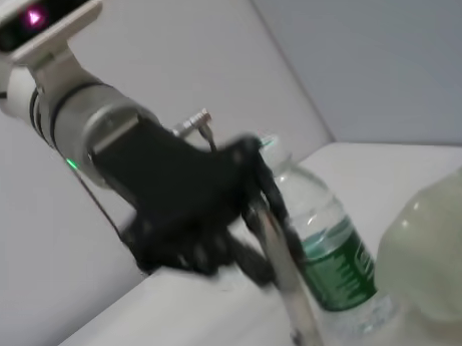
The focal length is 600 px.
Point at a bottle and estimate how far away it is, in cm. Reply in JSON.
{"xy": [338, 272], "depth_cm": 47.8}
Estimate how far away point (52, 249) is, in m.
0.886
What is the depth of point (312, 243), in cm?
47.7
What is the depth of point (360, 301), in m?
0.486
